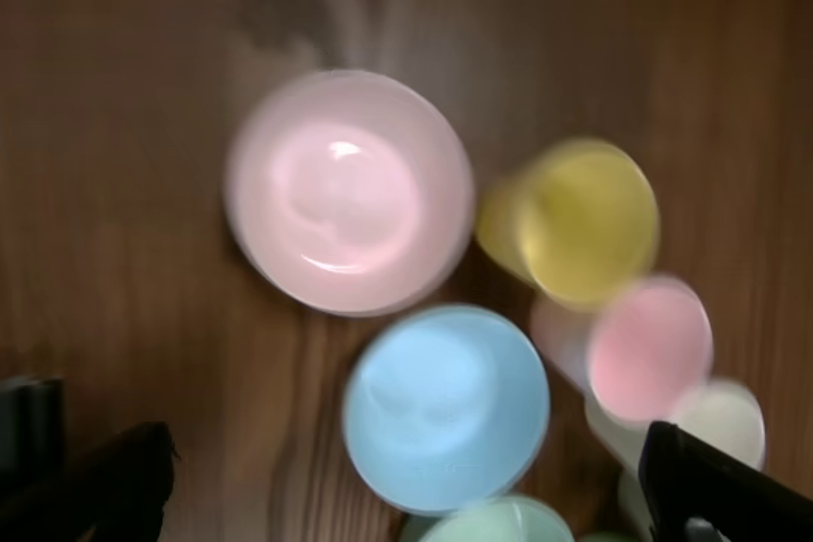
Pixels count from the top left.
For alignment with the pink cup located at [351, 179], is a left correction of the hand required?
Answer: Yes.
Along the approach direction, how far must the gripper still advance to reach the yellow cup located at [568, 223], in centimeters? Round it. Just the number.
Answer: 19
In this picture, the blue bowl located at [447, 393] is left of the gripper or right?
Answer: right
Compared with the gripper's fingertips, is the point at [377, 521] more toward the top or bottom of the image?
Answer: Bottom.
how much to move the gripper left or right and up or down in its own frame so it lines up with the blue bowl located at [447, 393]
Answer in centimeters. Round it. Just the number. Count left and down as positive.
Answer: -3, 14
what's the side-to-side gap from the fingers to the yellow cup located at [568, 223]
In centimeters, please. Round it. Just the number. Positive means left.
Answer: -9
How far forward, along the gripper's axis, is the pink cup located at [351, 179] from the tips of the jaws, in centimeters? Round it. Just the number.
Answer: 21
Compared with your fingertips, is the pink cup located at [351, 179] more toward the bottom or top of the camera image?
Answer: Top.
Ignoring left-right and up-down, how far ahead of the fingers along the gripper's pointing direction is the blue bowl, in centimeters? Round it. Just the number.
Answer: 18
